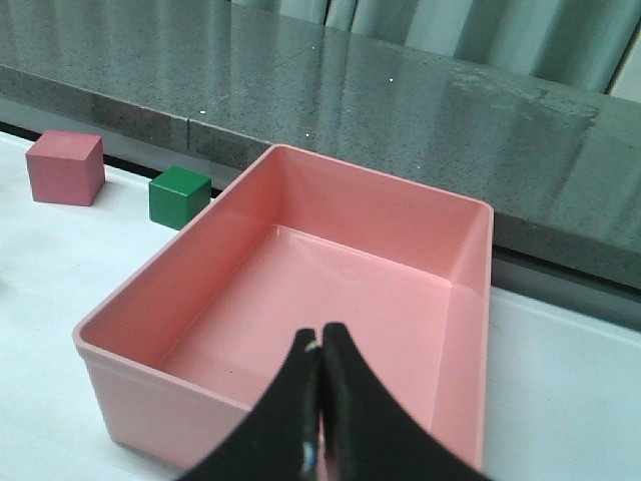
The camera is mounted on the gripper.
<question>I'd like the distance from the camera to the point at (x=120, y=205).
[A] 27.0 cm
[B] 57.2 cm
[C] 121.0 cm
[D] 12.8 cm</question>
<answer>B</answer>
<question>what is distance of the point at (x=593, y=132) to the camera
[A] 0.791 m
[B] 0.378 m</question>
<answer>A</answer>
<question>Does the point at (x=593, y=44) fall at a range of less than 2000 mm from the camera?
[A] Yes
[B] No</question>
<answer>A</answer>
